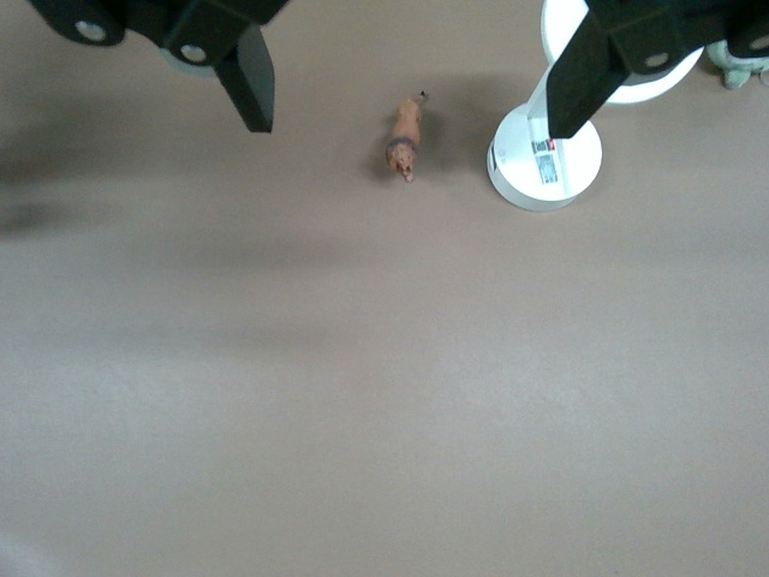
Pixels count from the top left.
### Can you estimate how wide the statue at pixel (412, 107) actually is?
about 3.1 cm

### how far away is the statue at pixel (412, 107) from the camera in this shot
about 50.1 cm

